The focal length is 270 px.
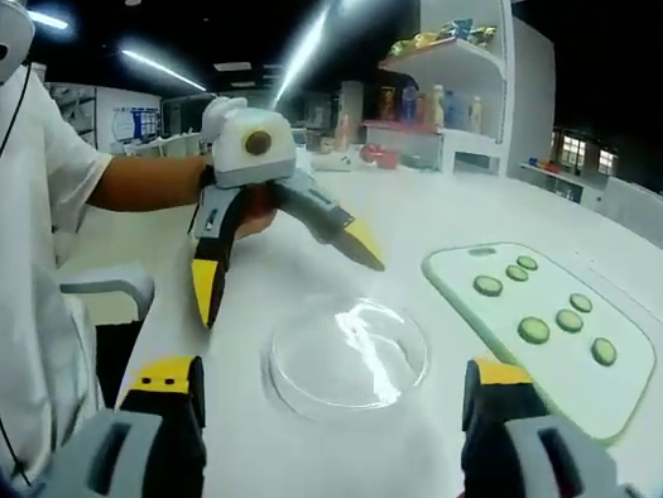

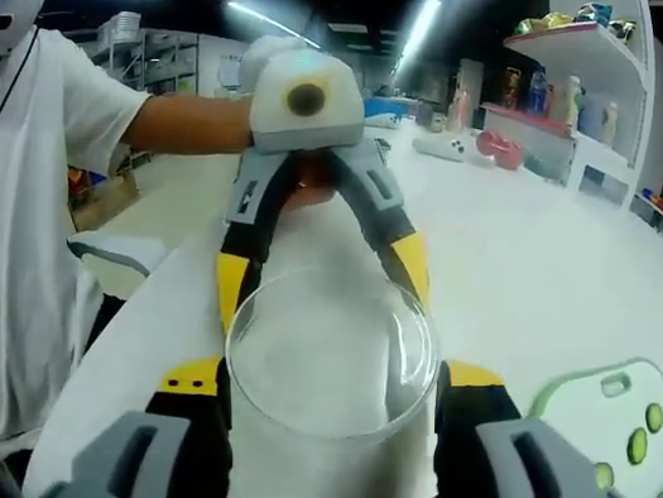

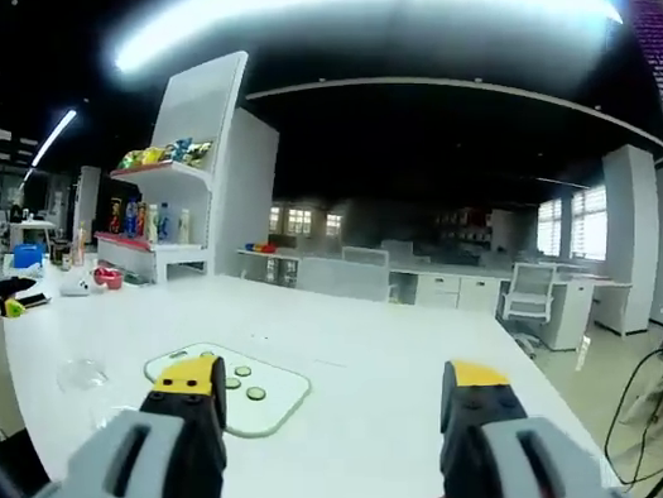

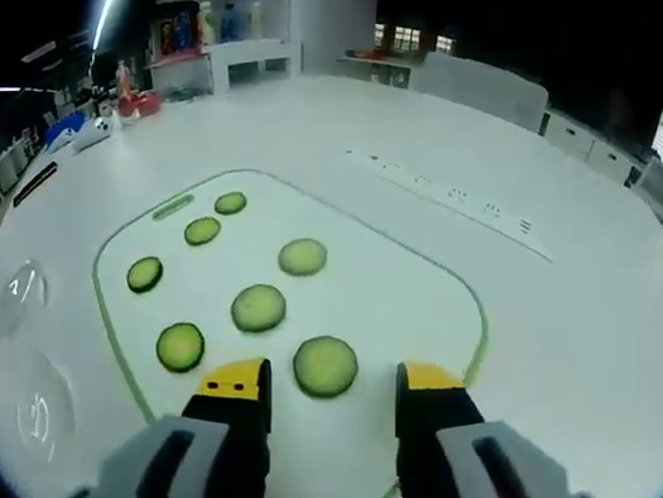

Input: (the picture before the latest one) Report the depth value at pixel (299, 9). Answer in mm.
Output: about 1606mm
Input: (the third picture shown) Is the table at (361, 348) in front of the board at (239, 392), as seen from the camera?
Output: no
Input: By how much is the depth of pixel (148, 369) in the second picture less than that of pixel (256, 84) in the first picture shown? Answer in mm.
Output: 5827mm
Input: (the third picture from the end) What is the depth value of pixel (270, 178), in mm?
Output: about 170mm
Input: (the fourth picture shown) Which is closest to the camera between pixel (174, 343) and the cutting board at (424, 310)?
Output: pixel (174, 343)
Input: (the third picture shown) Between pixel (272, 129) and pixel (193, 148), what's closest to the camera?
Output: pixel (193, 148)
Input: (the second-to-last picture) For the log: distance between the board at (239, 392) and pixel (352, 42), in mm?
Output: about 2777mm
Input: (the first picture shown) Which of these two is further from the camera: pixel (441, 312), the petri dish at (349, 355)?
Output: pixel (441, 312)
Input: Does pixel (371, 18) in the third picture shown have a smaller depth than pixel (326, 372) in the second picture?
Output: no
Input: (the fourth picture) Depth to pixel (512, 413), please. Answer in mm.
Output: about 104mm
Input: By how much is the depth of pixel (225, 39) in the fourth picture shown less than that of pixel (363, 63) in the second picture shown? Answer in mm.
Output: 4600mm
